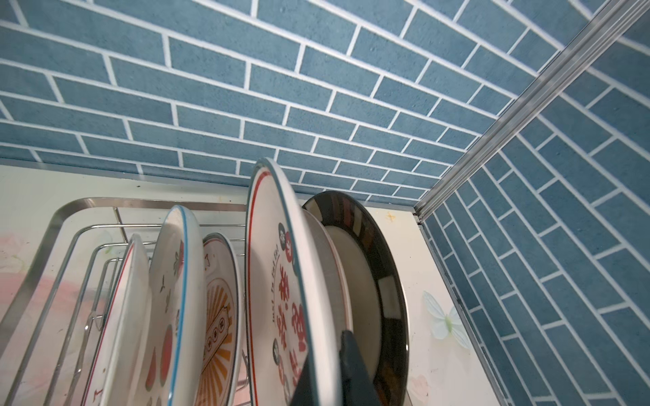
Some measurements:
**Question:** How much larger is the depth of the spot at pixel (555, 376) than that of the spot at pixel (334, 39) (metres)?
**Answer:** 0.08 m

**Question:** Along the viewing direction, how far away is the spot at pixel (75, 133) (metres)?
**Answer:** 0.33 m

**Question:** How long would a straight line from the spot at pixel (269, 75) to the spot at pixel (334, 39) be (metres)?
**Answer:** 0.10 m

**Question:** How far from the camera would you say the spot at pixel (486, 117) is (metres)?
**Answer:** 0.46 m

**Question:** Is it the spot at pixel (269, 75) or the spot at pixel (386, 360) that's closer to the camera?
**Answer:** the spot at pixel (386, 360)

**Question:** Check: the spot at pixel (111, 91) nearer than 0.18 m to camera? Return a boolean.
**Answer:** false

